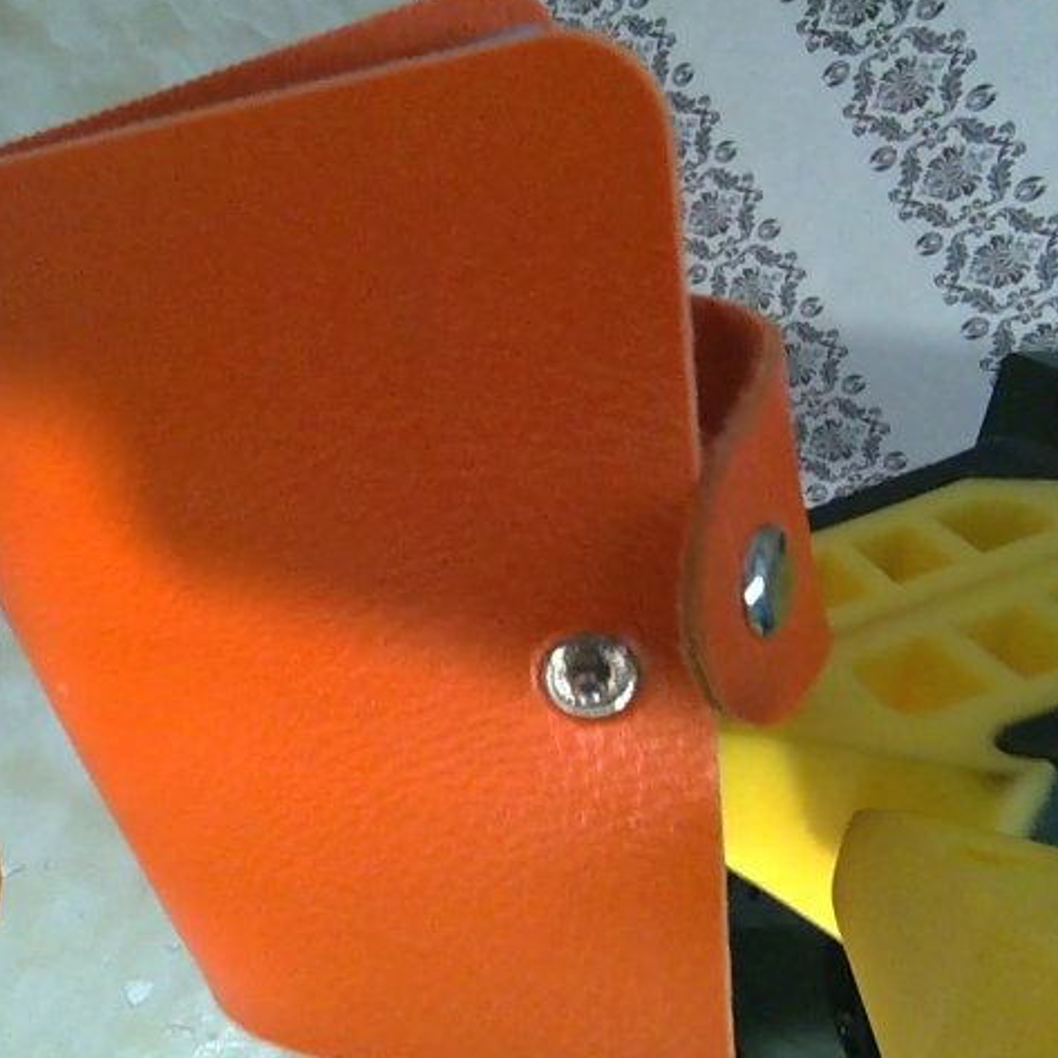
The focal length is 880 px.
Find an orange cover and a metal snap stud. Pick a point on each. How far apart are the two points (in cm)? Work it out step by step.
Orange cover: pixel (312, 376), depth: about 6.9 cm
Metal snap stud: pixel (589, 672), depth: about 7.4 cm
Difference across the image: about 3.3 cm
Depth difference = 7.4 - 6.9 = 0.5 cm
Distance = sqrt(difference across the image^2 + depth difference^2) = sqrt(3.3^2 + 0.5^2) = 3.3 cm
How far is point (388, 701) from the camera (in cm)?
8.1
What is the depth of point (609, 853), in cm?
8.2
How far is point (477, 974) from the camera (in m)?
0.092
